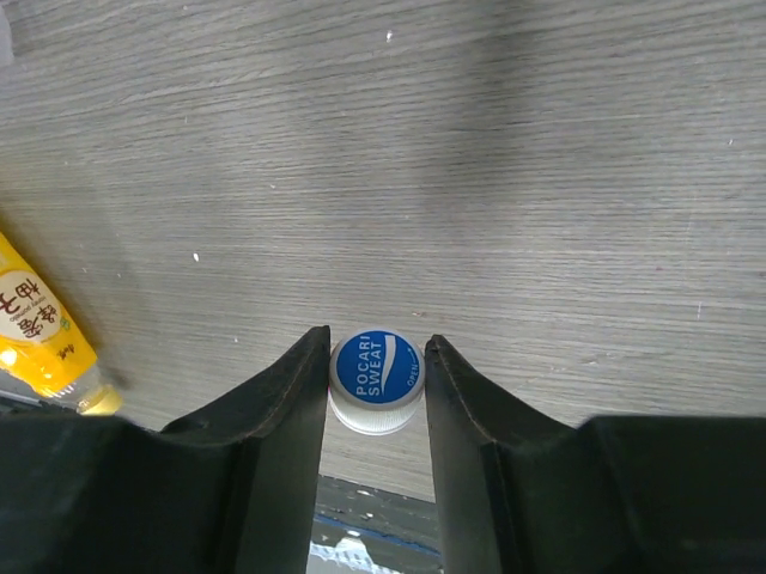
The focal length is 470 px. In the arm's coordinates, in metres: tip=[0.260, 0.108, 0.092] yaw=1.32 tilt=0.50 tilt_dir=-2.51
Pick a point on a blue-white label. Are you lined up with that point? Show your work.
Blue-white label: at (378, 365)
Spot straight below the gripper: (375, 343)
Error right in the picture ≈ 0.006 m
Error up in the picture ≈ 0.001 m
Picture right, in the arm's axes = (cos(yaw), sin(yaw)) = (cos(1.32), sin(1.32)) = (0.248, 0.969)
Picture up, in the arm's axes = (-sin(yaw), cos(yaw)) = (-0.969, 0.248)
Move = error right × picture right + error up × picture up = 0.006 × (0.248, 0.969) + 0.001 × (-0.969, 0.248) = (0.001, 0.006) m
New position = tip + move = (0.260, 0.108) + (0.001, 0.006) = (0.261, 0.114) m
Distance to move = √(0.001² + 0.006²) = 0.006 m
Lined up (within 0.02 m)? 0.006 < 0.02, so yes
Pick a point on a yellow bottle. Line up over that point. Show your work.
Yellow bottle: at (46, 352)
Spot straight below the gripper: (375, 343)
Error right in the picture ≈ -0.280 m
Error up in the picture ≈ -0.131 m
Picture right, in the arm's axes = (cos(yaw), sin(yaw)) = (cos(1.32), sin(1.32)) = (0.248, 0.969)
Picture up, in the arm's axes = (-sin(yaw), cos(yaw)) = (-0.969, 0.248)
Move = error right × picture right + error up × picture up = -0.280 × (0.248, 0.969) + (-0.131) × (-0.969, 0.248) = (0.057, -0.304) m
New position = tip + move = (0.260, 0.108) + (0.057, -0.304) = (0.317, -0.196) m
Distance to move = √(0.057² + (-0.304)²) = 0.309 m
Lined up before the move (within 0.02 m)? 0.309 ≥ 0.02, so no
